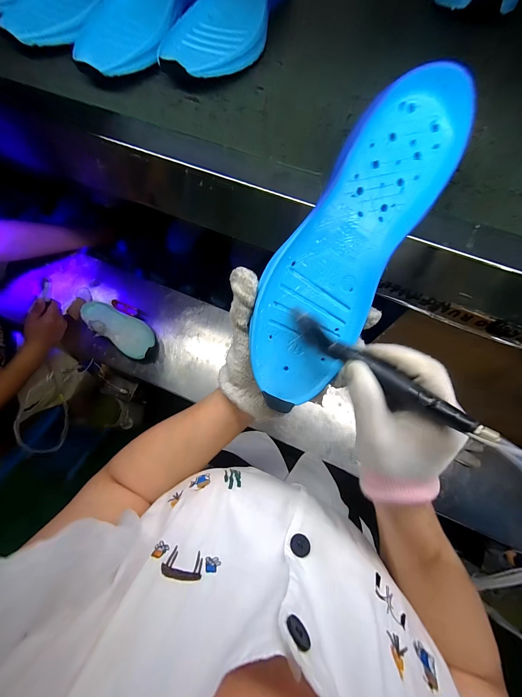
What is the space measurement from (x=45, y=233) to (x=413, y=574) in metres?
0.952

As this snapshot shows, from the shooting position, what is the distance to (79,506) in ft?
0.875

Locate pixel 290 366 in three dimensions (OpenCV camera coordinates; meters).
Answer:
(0.028, 0.017, 0.258)

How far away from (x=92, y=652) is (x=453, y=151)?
398 millimetres

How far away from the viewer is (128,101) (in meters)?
0.332

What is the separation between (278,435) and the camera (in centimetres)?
63.0

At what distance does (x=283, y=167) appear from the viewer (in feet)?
0.961

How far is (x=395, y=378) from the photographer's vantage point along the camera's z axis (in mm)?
184

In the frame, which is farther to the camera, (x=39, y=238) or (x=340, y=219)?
(x=39, y=238)

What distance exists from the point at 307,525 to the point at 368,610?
69 millimetres

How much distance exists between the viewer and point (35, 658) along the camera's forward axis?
0.132m

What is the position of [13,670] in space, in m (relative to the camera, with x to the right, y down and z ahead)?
(-0.115, 0.150, 0.128)

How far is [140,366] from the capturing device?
66.1 cm

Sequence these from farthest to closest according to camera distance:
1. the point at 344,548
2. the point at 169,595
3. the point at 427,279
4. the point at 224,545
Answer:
the point at 427,279 → the point at 344,548 → the point at 224,545 → the point at 169,595

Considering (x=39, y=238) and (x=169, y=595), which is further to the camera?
(x=39, y=238)

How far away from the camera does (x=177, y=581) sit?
178mm

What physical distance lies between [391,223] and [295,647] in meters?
0.301

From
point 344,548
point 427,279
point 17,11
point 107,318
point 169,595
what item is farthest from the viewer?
point 107,318

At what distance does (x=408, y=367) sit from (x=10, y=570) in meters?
0.246

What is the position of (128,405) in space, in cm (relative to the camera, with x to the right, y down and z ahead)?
(-35.7, 15.3, 73.9)

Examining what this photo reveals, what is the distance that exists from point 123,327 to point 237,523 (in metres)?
0.567

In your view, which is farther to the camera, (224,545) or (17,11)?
(17,11)

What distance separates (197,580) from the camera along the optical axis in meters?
0.181
